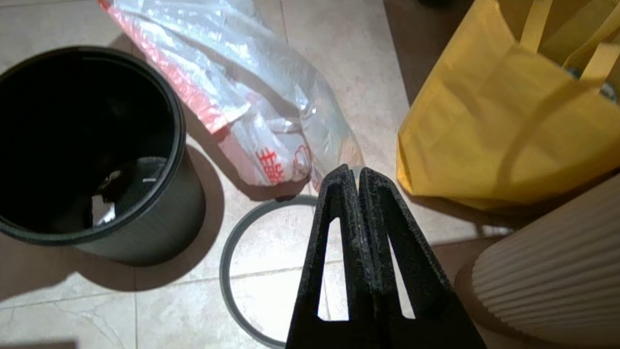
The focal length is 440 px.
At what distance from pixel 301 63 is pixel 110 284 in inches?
18.46

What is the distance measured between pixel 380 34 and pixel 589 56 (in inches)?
16.51

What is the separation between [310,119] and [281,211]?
0.18 metres

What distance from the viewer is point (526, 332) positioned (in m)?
0.58

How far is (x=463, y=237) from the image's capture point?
74.8 centimetres

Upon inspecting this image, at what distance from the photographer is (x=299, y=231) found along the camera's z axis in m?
0.75

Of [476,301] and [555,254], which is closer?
[555,254]

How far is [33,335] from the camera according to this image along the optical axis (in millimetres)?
678

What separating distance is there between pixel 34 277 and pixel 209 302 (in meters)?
0.29

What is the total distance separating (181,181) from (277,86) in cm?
18.5

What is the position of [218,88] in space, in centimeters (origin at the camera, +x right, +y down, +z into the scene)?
(-11.9, -11.1, 58.0)

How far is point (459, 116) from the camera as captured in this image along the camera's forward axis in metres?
0.58

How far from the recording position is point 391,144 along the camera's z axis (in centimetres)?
80.5

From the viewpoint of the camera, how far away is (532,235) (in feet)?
1.60

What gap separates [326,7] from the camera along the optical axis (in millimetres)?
909

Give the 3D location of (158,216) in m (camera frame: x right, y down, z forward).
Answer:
(-0.188, 0.052, 0.547)

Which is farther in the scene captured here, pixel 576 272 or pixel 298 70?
pixel 298 70

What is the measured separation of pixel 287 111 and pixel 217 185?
208 millimetres

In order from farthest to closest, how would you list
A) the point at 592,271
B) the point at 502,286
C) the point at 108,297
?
the point at 108,297 → the point at 502,286 → the point at 592,271

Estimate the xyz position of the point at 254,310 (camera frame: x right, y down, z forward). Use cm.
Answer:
(-9.0, 21.9, 69.4)

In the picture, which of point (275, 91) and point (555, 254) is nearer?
point (555, 254)

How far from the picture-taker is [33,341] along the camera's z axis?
26.55 inches

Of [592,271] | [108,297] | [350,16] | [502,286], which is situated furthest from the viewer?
[350,16]
